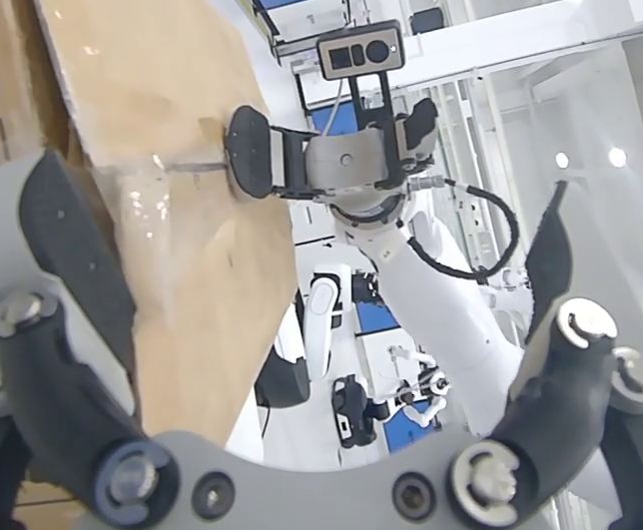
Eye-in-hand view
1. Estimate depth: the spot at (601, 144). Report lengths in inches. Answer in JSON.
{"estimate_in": 254.9}
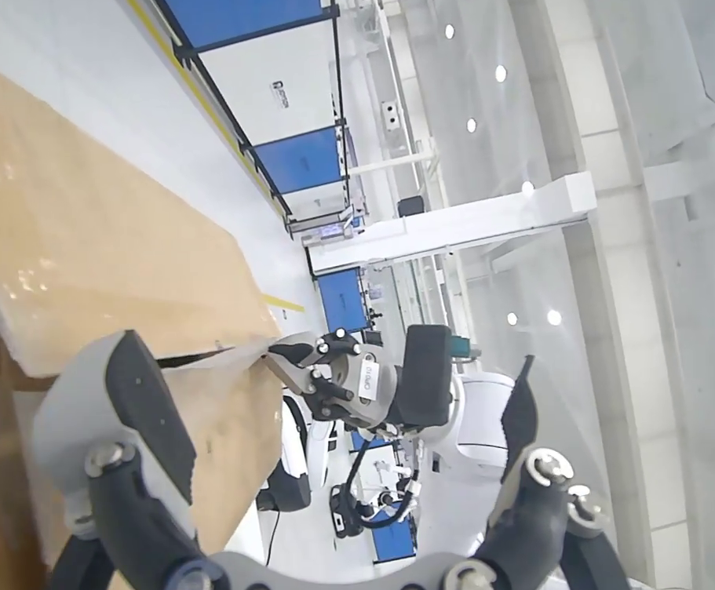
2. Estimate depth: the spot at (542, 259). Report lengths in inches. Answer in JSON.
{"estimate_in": 290.0}
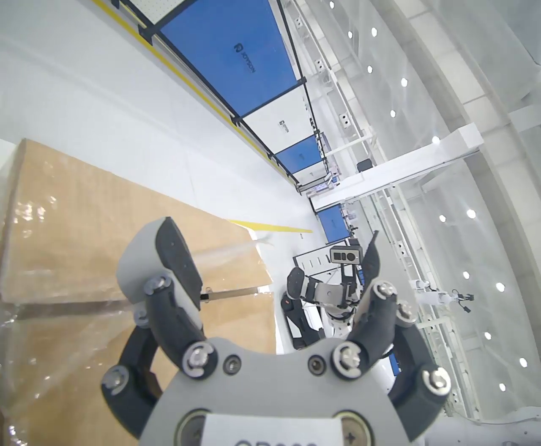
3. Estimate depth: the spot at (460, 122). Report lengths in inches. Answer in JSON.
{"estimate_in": 204.6}
